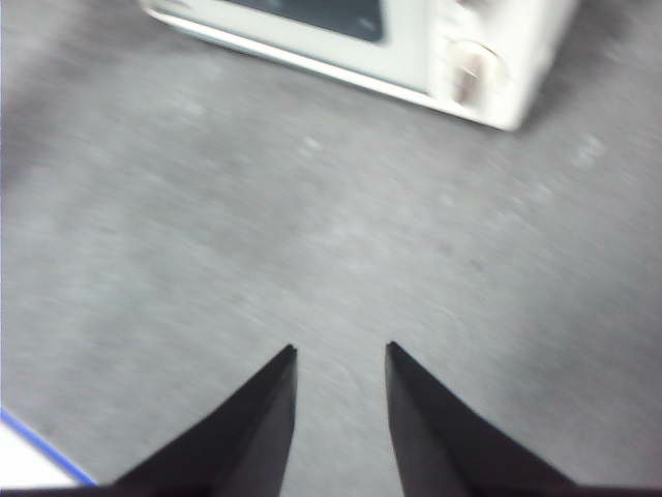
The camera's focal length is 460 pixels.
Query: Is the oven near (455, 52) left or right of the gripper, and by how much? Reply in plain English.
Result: Close to 7.4 cm right.
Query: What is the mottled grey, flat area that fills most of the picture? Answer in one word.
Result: Surface
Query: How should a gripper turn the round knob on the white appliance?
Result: Grip the knob lightly on both sides and rotate it slowly without pushing the appliance.
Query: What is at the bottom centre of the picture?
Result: It is a pair of dark gripper fingers.
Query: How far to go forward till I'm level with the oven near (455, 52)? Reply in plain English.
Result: About 22.1 cm.
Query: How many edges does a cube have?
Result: A cube has twelve edges.
